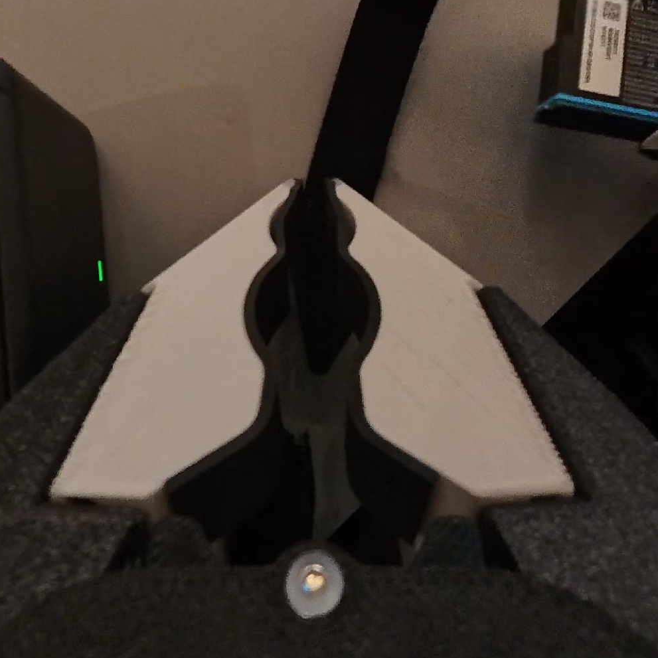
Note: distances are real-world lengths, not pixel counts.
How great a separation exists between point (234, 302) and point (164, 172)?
0.230 feet

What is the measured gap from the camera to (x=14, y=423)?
0.074 m

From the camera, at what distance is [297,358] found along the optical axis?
15.9 cm

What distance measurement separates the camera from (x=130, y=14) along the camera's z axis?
13.4cm

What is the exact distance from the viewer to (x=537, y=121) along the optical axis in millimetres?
149

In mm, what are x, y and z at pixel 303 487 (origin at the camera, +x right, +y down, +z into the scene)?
(-8, 43, 164)

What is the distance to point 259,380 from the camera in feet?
0.263

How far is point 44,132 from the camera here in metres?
0.096

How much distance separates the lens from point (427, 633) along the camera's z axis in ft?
0.177

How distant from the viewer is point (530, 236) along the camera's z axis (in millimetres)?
170

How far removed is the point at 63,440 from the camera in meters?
0.072

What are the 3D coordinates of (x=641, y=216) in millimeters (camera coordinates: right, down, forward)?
(105, -39, 178)

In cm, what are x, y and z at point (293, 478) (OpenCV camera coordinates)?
(-1.1, 4.0, 16.3)
